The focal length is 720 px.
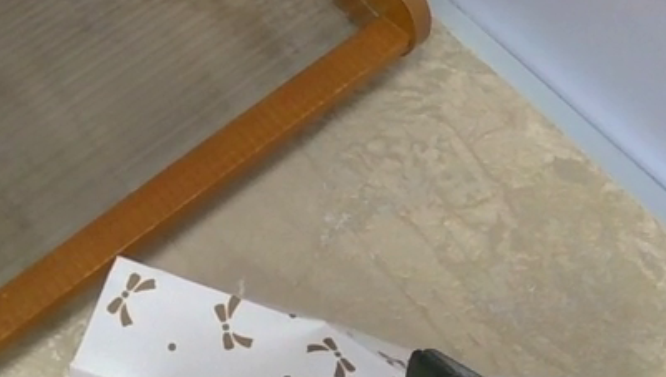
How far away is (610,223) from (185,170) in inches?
8.12

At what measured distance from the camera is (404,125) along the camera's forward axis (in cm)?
36.3

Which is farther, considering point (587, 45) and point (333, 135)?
point (587, 45)

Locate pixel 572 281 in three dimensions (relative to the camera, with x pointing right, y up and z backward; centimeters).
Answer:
(11.0, -4.4, -35.1)

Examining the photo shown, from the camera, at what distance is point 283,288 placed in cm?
32.0

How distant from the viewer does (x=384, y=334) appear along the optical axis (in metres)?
0.322

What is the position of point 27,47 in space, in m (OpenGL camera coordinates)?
(-0.148, 0.069, -0.335)

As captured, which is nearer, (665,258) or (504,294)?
(504,294)

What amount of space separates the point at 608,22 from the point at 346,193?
14.6cm

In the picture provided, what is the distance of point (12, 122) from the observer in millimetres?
320

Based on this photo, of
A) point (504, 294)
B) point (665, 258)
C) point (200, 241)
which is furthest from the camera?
point (665, 258)

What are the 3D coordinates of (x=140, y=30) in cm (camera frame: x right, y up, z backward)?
(-9.6, 7.8, -35.1)

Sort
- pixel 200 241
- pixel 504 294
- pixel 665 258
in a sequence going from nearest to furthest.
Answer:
pixel 200 241 → pixel 504 294 → pixel 665 258

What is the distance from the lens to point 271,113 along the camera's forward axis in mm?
323

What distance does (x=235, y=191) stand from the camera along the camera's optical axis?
13.06 inches

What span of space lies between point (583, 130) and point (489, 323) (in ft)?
0.408

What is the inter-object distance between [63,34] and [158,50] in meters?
0.047

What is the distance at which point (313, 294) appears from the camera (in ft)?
1.054

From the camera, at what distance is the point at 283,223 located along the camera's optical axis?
13.03 inches

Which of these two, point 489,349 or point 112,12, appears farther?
point 112,12

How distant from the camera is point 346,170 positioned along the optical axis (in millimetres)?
347

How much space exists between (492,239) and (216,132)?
0.139 meters
